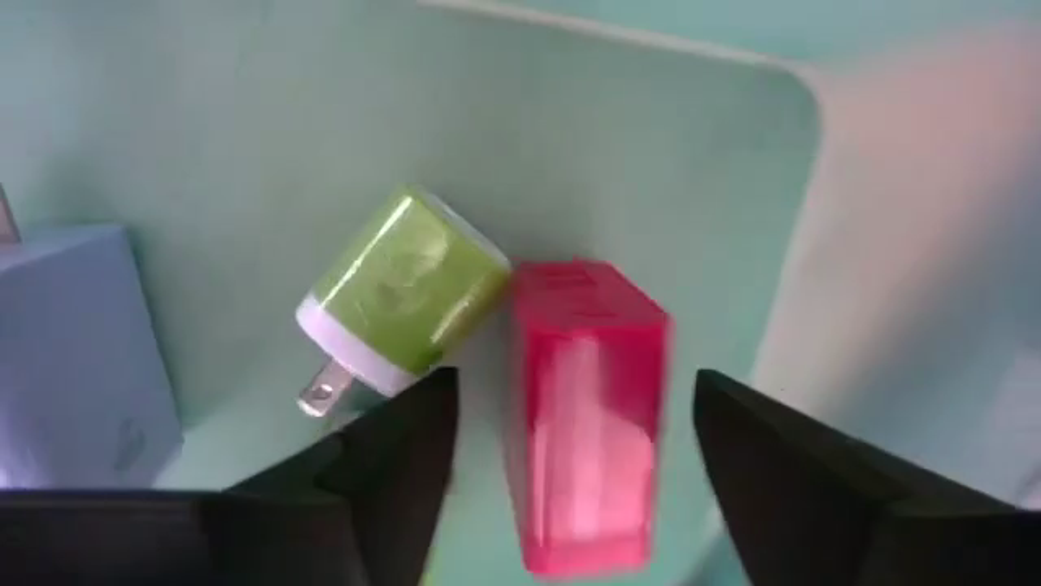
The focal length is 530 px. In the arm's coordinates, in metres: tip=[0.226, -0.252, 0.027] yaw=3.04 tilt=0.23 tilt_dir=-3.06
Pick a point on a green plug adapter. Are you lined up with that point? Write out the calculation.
Green plug adapter: at (399, 301)
Where the gripper would land: (574, 390)
Gap right in the image ≈ -0.033 m
Gap up in the image ≈ 0.022 m
Image right, in the arm's axes = (cos(yaw), sin(yaw)) = (cos(3.04), sin(3.04)) = (-0.995, 0.101)
Image up, in the arm's axes = (-sin(yaw), cos(yaw)) = (-0.101, -0.995)
Move = gap right * image right + gap up * image up = -0.033 * (-0.995, 0.101) + 0.022 * (-0.101, -0.995) = (0.031, -0.025) m
Goal = tip + move = (0.226, -0.252) + (0.031, -0.025) = (0.257, -0.277) m
Distance to move = sqrt(0.031^2 + (-0.025)^2) = 0.040 m
Lined up (within 0.02 m)? 0.040 >= 0.02, so no
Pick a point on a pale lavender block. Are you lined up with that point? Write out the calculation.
Pale lavender block: at (74, 349)
Where the gripper would land: (574, 390)
Gap right in the image ≈ -0.091 m
Gap up in the image ≈ 0.016 m
Image right, in the arm's axes = (cos(yaw), sin(yaw)) = (cos(3.04), sin(3.04)) = (-0.995, 0.101)
Image up, in the arm's axes = (-sin(yaw), cos(yaw)) = (-0.101, -0.995)
Move = gap right * image right + gap up * image up = -0.091 * (-0.995, 0.101) + 0.016 * (-0.101, -0.995) = (0.089, -0.025) m
Goal = tip + move = (0.226, -0.252) + (0.089, -0.025) = (0.315, -0.277) m
Distance to move = sqrt(0.089^2 + (-0.025)^2) = 0.092 m
Lined up (within 0.02 m)? 0.092 >= 0.02, so no
